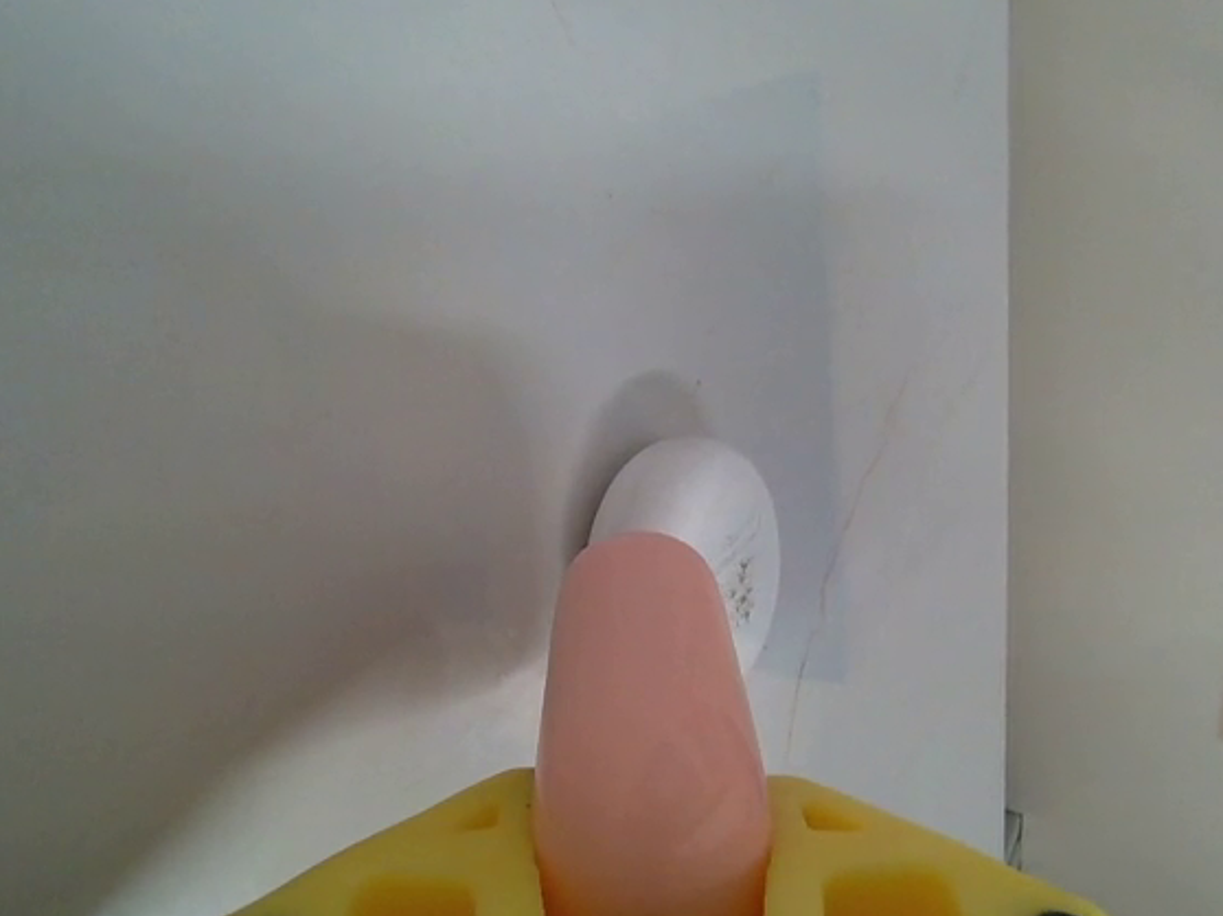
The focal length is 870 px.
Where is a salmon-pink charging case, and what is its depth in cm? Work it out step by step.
Location: (656, 704)
Endpoints: (539, 732), (756, 740)
Size in the image = √((756 − 539)² + (740 − 732)²) = 217 px
Physical size ≈ 1.9 cm
Distance from the camera = focal length × physical size ÷ size in the image = 870 × 1.9 ÷ 217 = 7.6 cm
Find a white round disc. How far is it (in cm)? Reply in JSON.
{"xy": [700, 524], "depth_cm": 14.1}
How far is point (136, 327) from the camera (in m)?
0.08
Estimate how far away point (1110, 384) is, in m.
0.49
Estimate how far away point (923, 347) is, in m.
0.32
